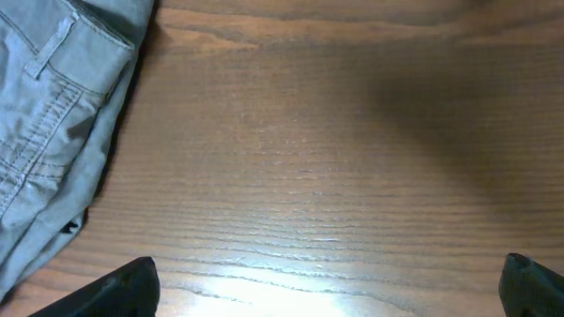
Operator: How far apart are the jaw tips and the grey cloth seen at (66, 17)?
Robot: 0.245 m
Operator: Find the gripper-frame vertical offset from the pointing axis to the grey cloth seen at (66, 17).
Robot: 0.061 m up
